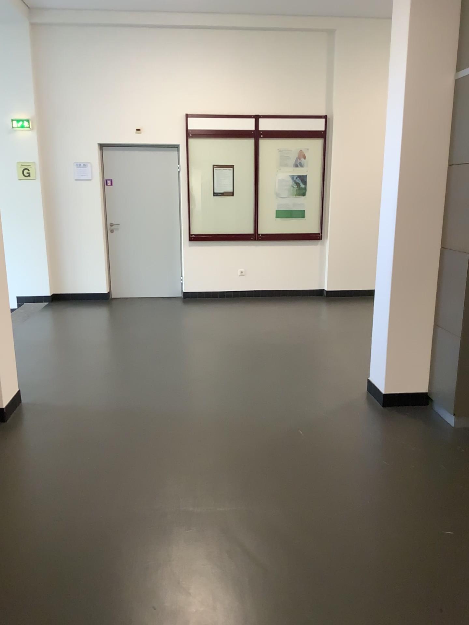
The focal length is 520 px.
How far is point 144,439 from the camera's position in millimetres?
3062

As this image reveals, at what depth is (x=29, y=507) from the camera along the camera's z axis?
2420mm

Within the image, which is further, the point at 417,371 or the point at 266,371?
the point at 266,371

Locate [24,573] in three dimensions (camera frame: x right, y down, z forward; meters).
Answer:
(-0.81, 1.01, 2.01)

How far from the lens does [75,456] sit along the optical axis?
287 cm

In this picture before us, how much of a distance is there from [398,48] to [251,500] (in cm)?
268

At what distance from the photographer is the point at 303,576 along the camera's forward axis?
1985 mm

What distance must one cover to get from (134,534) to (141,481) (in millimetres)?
419

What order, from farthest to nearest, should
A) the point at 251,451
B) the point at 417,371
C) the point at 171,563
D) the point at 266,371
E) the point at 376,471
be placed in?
the point at 266,371, the point at 417,371, the point at 251,451, the point at 376,471, the point at 171,563

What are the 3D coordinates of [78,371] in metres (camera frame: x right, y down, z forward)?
(-1.27, 0.49, 4.20)

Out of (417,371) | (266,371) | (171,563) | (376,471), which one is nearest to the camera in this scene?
(171,563)

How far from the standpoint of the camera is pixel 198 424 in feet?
10.7

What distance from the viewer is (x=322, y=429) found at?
322cm

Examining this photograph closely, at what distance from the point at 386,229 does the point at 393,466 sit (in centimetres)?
146

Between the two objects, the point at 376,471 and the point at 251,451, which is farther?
the point at 251,451

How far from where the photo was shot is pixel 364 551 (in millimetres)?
2125

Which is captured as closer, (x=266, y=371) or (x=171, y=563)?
(x=171, y=563)

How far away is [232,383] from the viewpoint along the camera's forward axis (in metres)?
3.96

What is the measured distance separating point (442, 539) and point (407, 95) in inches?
96.2

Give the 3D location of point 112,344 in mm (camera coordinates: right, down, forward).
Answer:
(-1164, 318, 4922)

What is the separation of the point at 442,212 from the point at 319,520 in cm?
205

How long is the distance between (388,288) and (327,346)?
1.54 metres

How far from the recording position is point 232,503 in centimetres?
245
